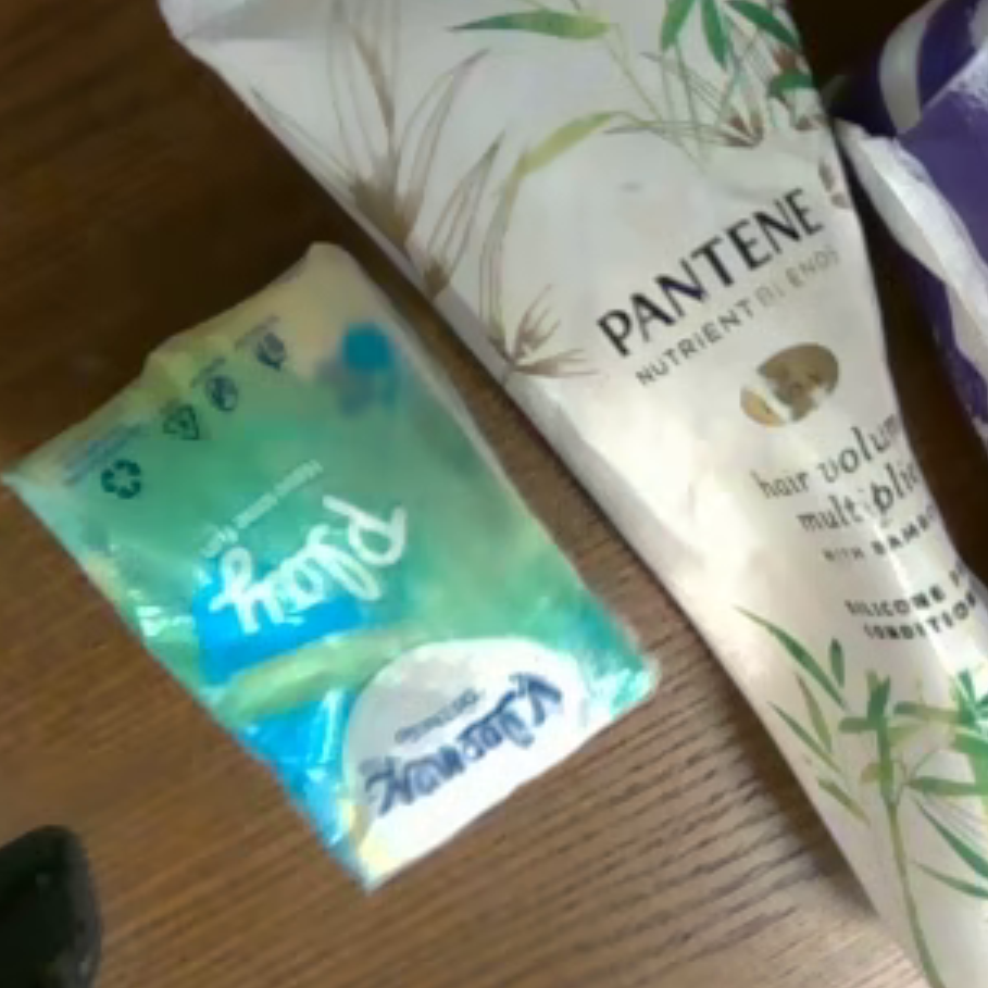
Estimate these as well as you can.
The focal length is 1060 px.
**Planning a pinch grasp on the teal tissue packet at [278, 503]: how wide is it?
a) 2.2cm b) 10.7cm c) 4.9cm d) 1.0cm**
c)

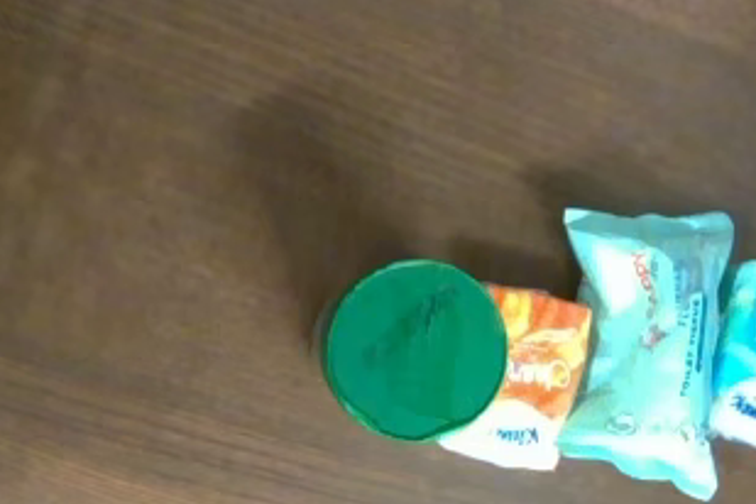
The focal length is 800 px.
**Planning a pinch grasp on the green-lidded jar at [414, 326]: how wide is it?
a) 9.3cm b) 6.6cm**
b)

